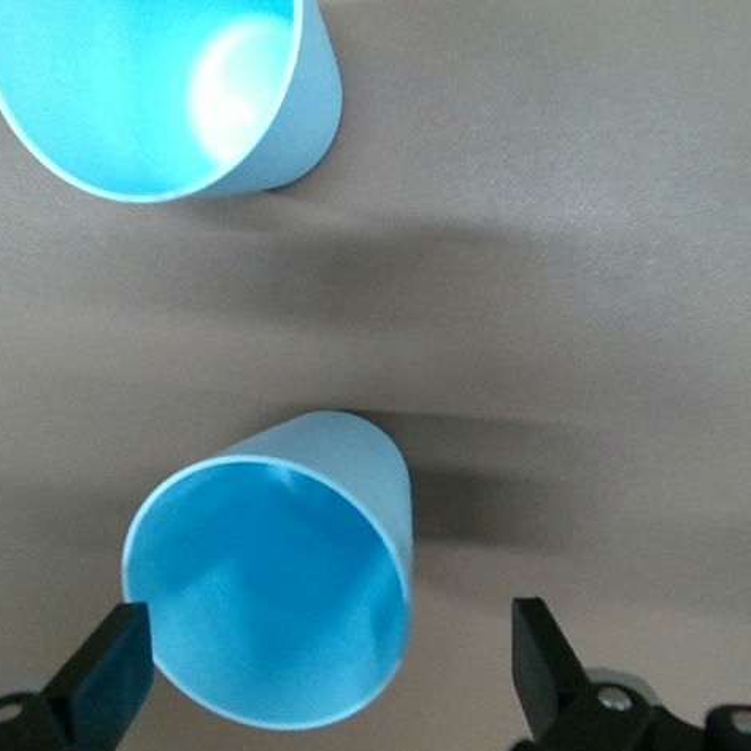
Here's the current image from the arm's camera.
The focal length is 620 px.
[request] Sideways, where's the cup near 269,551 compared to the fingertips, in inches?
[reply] Left: 1.0 inches
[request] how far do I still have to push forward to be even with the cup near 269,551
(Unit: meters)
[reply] ~0.052 meters
